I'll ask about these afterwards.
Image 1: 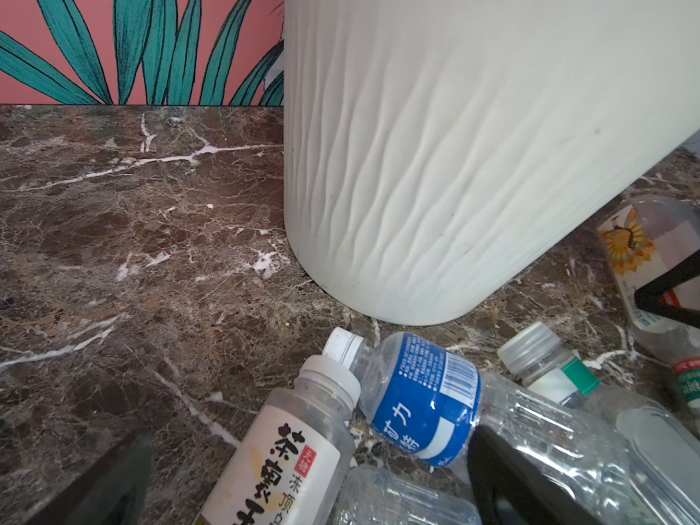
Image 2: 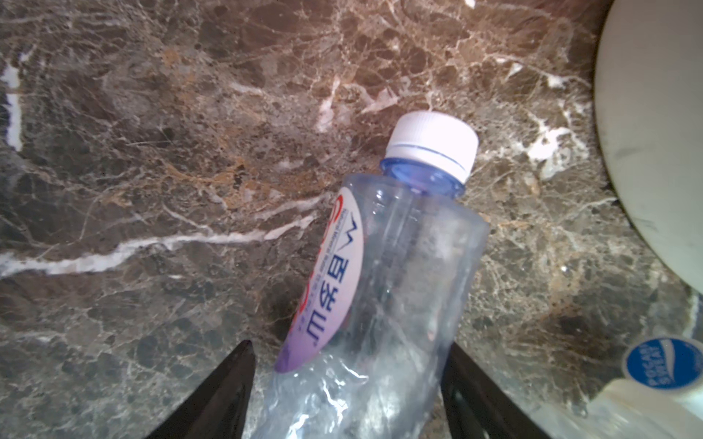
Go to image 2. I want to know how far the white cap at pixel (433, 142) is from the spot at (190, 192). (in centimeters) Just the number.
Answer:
11.1
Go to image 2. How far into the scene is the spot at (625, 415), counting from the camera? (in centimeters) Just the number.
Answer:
9.6
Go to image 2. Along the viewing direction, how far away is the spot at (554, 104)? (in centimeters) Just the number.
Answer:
13.1
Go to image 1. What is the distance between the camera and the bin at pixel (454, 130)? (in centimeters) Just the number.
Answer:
14.0
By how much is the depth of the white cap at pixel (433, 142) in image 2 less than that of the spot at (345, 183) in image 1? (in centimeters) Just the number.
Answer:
10.3
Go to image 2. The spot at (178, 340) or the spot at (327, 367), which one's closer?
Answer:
spot at (327, 367)
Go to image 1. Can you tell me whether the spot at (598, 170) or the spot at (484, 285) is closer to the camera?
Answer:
spot at (598, 170)
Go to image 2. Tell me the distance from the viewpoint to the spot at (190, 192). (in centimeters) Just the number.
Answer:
11.9
